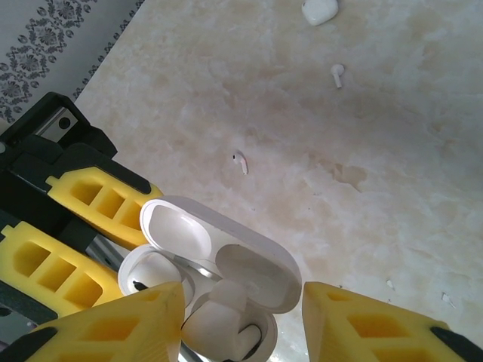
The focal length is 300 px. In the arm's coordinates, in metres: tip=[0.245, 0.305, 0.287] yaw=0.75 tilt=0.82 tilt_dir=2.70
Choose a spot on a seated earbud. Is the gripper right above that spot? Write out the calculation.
Seated earbud: at (210, 332)
Where the gripper would land: (243, 296)
Gap right in the image ≈ -0.007 m
Gap up in the image ≈ -0.009 m
Image right, in the arm's axes = (cos(yaw), sin(yaw)) = (cos(0.75), sin(0.75)) = (0.732, 0.682)
Image up, in the arm's axes = (-sin(yaw), cos(yaw)) = (-0.682, 0.732)
Move = gap right * image right + gap up * image up = -0.007 * (0.732, 0.682) + (-0.009) * (-0.682, 0.732) = (0.001, -0.011) m
New position = tip + move = (0.245, 0.305) + (0.001, -0.011) = (0.246, 0.294) m
Distance to move = sqrt(0.001^2 + (-0.011)^2) = 0.011 m
Lined up (within 0.02 m)? 0.011 < 0.02, so yes
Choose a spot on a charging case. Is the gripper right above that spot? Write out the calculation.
Charging case: at (210, 248)
Where the gripper would land: (243, 296)
Gap right in the image ≈ -0.012 m
Gap up in the image ≈ 0.015 m
Image right, in the arm's axes = (cos(yaw), sin(yaw)) = (cos(0.75), sin(0.75)) = (0.732, 0.682)
Image up, in the arm's axes = (-sin(yaw), cos(yaw)) = (-0.682, 0.732)
Move = gap right * image right + gap up * image up = -0.012 * (0.732, 0.682) + 0.015 * (-0.682, 0.732) = (-0.019, 0.003) m
New position = tip + move = (0.245, 0.305) + (-0.019, 0.003) = (0.226, 0.308) m
Distance to move = sqrt((-0.019)^2 + 0.003^2) = 0.019 m
Lined up (within 0.02 m)? 0.019 < 0.02, so yes
